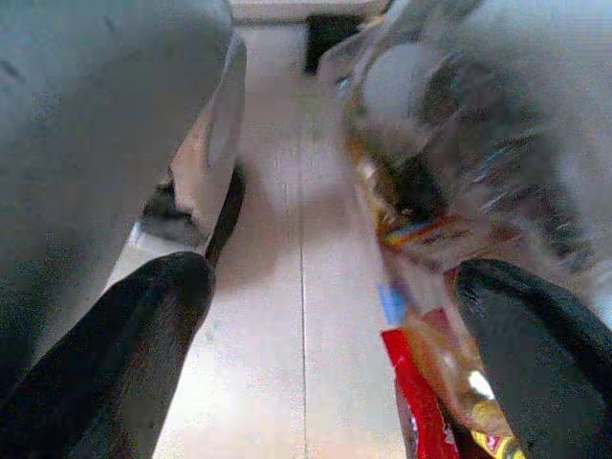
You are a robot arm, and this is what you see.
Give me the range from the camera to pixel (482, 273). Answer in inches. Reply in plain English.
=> The camera is 3.5 in from pixel (482, 273).
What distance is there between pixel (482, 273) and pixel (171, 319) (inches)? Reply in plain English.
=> Just about 2.7 in.
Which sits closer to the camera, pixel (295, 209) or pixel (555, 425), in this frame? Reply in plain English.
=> Pixel (555, 425) is closest.
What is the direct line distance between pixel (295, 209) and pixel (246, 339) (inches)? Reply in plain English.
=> I get 7.7 in.
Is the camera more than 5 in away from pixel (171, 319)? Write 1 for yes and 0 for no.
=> 0
